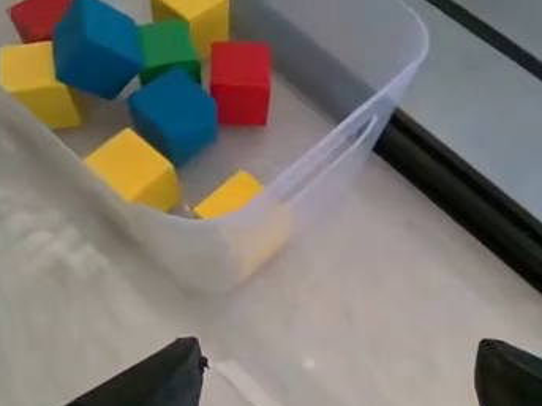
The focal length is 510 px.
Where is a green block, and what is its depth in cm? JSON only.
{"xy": [168, 46], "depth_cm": 25.3}
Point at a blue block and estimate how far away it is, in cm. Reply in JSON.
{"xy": [97, 43], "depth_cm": 22.7}
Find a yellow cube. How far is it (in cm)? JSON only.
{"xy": [27, 78], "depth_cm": 24.0}
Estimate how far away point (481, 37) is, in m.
1.573
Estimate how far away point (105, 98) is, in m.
0.255
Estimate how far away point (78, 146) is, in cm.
26.8
